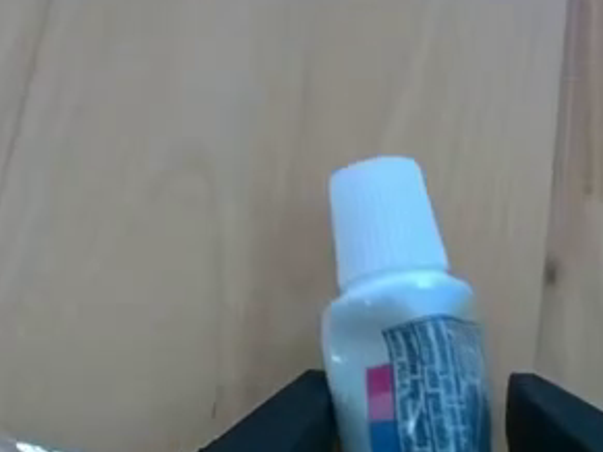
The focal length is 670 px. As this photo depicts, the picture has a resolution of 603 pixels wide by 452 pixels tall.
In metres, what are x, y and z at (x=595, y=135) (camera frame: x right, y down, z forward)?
(0.054, -0.017, 0.121)

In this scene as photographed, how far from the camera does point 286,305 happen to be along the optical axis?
11.1cm

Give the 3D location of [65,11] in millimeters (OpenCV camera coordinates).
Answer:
(-41, -37, 123)

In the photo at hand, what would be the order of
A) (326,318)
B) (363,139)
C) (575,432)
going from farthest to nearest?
(363,139)
(326,318)
(575,432)

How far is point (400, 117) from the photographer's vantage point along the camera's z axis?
12.0cm

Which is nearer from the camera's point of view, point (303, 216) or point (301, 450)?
point (301, 450)

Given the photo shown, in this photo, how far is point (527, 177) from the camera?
0.118 meters

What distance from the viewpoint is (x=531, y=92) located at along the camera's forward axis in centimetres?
12.2

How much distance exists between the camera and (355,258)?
0.321 feet

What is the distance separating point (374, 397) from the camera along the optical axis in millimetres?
90

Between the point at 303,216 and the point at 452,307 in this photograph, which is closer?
the point at 452,307

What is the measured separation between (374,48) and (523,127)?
0.031 meters

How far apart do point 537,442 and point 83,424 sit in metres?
0.069

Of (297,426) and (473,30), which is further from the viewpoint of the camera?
(473,30)

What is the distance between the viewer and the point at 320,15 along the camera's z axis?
0.409 ft

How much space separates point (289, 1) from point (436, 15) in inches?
1.06

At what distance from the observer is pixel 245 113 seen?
11.9 cm

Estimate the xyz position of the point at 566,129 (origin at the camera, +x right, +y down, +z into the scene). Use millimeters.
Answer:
(49, -18, 121)

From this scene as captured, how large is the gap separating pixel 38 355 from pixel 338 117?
0.208ft

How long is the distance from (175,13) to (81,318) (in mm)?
55

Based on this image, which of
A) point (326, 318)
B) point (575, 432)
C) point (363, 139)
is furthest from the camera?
point (363, 139)

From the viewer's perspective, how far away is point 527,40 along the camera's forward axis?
125 mm

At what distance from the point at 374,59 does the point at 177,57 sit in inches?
1.36
